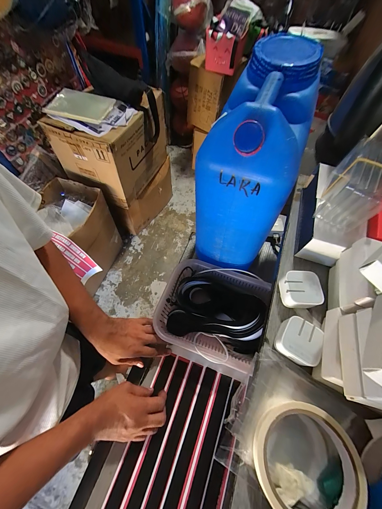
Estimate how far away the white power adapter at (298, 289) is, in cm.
28.7
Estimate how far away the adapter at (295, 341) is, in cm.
25.8
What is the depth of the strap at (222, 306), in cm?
53.1
